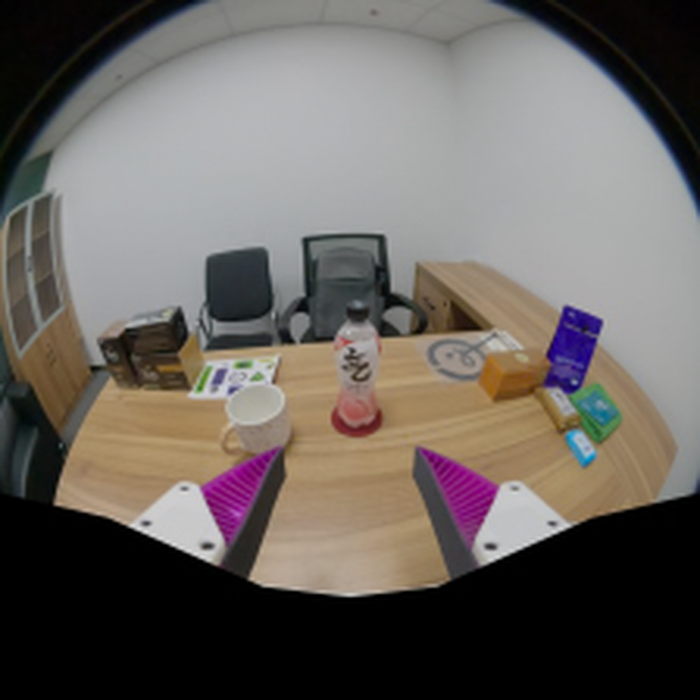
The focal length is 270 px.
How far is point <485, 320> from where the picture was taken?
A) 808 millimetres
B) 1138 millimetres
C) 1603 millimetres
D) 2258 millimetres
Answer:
A
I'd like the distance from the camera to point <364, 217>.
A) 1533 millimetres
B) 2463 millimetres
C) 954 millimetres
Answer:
A
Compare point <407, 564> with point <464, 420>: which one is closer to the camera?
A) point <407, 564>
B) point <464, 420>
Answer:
A
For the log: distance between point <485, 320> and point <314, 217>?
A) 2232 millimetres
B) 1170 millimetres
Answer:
B
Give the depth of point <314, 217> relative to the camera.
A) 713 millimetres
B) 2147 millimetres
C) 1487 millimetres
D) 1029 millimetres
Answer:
C
